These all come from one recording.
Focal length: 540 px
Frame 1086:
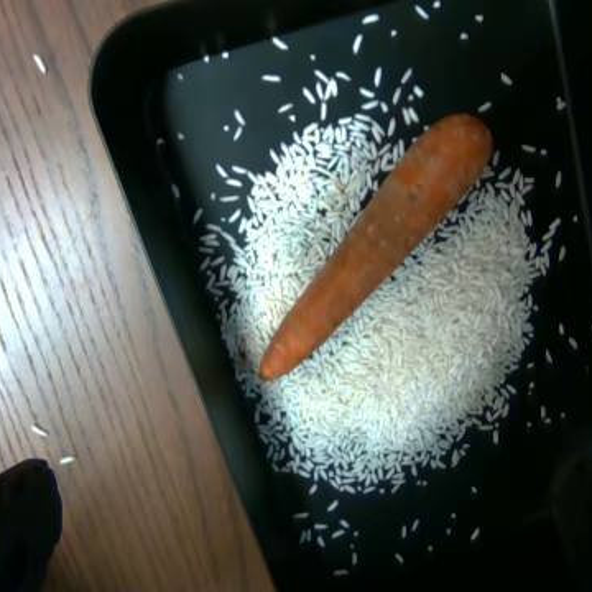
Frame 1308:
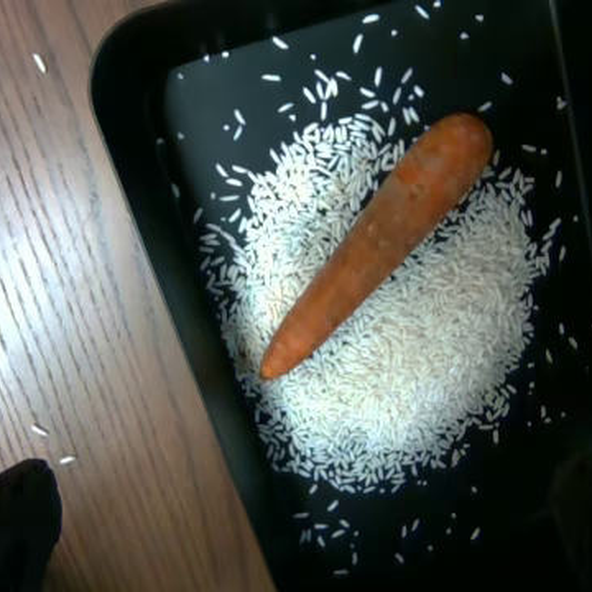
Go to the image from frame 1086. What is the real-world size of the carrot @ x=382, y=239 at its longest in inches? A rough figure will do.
5

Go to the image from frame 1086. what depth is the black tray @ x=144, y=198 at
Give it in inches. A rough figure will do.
8

